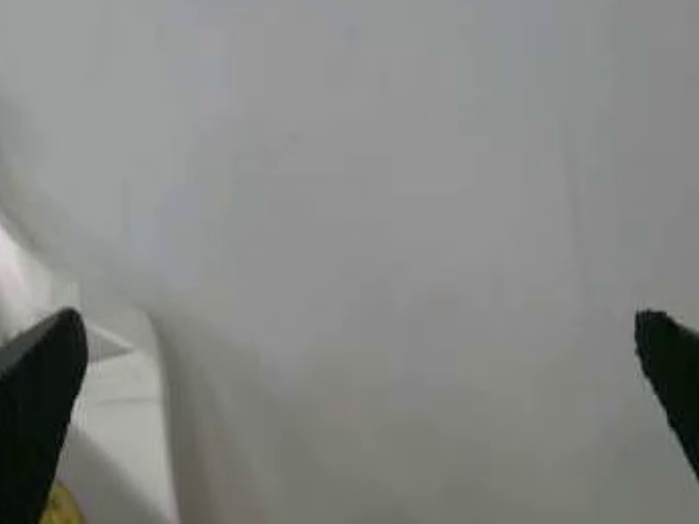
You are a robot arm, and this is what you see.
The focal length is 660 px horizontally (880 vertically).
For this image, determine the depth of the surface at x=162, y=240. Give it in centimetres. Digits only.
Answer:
43.2
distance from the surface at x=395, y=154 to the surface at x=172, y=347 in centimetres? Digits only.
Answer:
18.2
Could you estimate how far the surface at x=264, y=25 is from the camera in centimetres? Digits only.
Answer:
39.7
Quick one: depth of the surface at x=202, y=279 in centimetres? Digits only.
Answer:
43.3
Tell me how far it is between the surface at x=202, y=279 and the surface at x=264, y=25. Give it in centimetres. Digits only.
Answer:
12.9
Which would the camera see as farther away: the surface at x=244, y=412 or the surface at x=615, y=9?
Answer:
surface at x=244, y=412
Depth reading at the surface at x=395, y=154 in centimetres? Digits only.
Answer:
39.9
